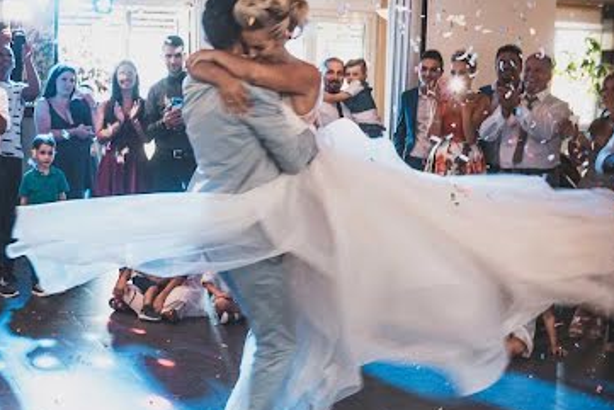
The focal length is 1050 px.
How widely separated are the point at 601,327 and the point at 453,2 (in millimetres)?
3861

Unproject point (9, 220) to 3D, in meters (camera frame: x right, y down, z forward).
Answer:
(-2.17, 0.11, 7.60)

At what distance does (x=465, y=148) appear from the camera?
637cm

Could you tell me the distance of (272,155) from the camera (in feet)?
12.0

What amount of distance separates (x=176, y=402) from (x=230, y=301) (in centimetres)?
178

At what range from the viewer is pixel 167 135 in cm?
750

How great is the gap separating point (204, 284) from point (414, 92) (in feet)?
7.74

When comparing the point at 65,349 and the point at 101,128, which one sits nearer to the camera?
the point at 65,349

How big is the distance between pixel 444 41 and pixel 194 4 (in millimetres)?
6363

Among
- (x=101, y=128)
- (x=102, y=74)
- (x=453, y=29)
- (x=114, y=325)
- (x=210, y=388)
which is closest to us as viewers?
(x=210, y=388)

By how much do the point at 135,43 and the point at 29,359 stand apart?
32.6ft

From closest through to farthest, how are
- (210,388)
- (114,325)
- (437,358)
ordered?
(437,358) < (210,388) < (114,325)

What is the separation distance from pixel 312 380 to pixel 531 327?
2.79 meters

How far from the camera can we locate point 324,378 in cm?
355

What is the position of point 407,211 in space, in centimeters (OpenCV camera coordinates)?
(34, 2, 362)

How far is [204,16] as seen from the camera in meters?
3.78

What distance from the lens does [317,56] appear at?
52.5 ft

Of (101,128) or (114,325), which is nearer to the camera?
(114,325)

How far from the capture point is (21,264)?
8684 millimetres

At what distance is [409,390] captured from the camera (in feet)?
17.1

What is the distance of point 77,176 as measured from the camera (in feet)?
28.1

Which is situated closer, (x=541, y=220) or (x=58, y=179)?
(x=541, y=220)

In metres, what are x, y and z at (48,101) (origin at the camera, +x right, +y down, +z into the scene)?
(-2.09, -0.84, 8.41)
